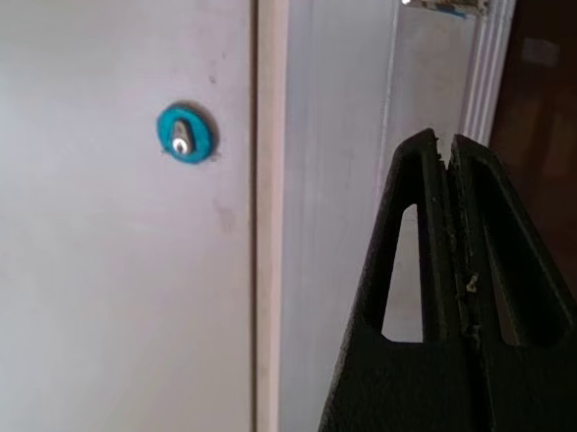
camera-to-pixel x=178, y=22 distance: 47.8 cm
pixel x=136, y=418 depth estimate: 73.2 cm
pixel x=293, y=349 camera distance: 54.7 cm
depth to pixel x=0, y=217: 66.7 cm
